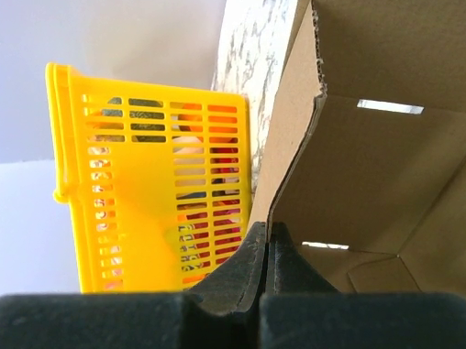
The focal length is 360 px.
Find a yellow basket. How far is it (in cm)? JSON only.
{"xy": [151, 157], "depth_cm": 46.2}
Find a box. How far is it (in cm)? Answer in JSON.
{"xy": [443, 196], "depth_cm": 21.0}
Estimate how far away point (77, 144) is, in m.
0.41
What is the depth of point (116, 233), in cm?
45.5
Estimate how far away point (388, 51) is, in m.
0.15
